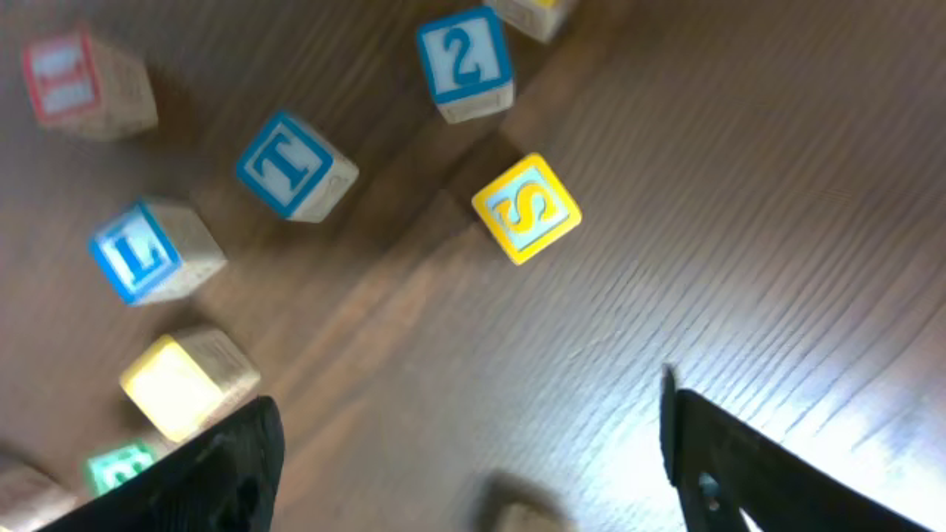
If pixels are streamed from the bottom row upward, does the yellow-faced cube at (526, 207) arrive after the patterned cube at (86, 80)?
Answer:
no
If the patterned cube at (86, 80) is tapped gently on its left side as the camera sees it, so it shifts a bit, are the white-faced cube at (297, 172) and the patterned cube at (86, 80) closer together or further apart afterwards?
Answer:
closer together
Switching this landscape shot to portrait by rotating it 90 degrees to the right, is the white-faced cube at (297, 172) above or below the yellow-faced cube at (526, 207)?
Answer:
above
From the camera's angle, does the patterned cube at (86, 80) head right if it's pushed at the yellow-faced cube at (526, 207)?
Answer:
yes
